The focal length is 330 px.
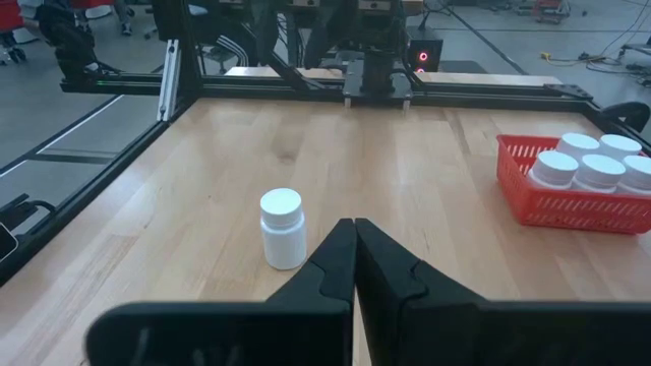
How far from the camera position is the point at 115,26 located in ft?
14.973

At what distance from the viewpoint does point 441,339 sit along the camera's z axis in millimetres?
47

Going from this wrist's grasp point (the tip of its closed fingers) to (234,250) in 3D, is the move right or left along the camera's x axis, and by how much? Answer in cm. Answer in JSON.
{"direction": "left", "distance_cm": 10.2}

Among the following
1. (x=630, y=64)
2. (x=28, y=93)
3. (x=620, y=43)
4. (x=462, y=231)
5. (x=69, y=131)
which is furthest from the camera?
(x=620, y=43)

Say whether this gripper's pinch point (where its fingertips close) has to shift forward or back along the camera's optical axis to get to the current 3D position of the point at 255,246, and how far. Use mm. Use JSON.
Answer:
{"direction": "forward", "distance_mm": 232}

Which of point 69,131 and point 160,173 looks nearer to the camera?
point 160,173

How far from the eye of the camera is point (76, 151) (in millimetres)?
2180

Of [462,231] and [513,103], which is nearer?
[462,231]

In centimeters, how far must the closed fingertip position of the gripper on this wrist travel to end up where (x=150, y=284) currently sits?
26.9

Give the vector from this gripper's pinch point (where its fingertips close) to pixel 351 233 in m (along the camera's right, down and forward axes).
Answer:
(-0.003, -0.006, -0.020)

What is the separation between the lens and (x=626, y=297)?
0.951 ft

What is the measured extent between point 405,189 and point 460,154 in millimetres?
128

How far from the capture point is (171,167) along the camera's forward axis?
460 mm

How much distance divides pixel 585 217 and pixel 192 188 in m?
0.444

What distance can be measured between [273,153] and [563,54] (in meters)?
4.643

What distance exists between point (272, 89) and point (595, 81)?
12.526 ft

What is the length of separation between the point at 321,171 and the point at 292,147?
0.253 feet

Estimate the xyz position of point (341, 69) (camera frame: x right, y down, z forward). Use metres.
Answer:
(0.038, -0.263, 0.753)

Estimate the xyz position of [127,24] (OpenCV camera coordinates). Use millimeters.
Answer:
(-2668, -2177, 4459)

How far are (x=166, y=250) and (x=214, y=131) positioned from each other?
259 mm

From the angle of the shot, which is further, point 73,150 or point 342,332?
point 73,150

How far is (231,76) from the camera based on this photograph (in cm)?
69.5

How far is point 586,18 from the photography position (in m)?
4.381

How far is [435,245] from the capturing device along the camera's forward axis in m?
0.340

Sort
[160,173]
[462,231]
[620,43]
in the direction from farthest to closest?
[620,43]
[160,173]
[462,231]

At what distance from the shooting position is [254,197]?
15.93 inches

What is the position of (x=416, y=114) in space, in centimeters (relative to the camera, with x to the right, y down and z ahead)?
(16.5, -12.7, 59.4)
